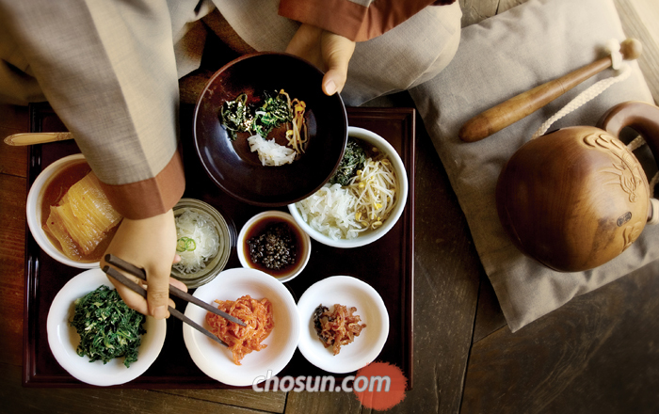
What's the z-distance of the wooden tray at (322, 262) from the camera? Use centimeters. 66.2 cm
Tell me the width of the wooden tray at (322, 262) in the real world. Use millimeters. 531 mm
